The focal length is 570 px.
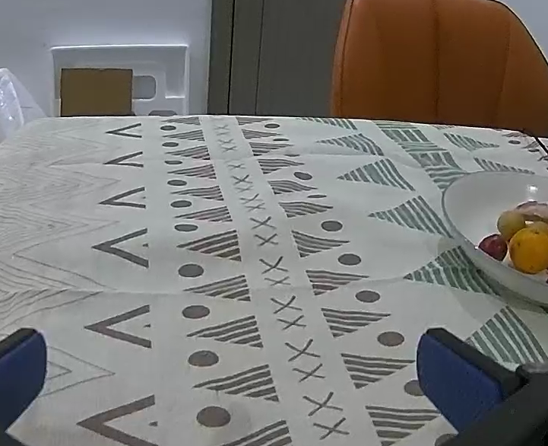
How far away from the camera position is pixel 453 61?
3.277 feet

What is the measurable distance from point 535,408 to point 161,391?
10.46 inches

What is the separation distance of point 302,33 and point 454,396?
73.41 inches

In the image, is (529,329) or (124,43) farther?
(124,43)

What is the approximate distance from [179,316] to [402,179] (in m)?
0.304

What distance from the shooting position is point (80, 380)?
31.0 cm

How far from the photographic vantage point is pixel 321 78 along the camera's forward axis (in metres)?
1.942

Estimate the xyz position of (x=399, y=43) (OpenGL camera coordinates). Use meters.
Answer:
(0.223, 0.311, -0.943)

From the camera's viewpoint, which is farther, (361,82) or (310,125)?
(361,82)

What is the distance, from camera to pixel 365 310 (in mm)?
399

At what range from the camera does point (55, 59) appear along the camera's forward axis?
1.734 metres

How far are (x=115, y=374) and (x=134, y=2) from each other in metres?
1.655

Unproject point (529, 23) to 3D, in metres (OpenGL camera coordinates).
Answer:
(0.775, 0.586, -1.499)

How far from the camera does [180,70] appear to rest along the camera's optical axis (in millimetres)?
1833

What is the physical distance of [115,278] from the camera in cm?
40.0

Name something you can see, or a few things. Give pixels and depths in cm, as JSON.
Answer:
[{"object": "patterned tablecloth", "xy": [210, 239], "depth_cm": 45.0}]

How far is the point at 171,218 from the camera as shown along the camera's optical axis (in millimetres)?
473

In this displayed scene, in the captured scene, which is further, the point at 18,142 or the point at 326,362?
the point at 18,142
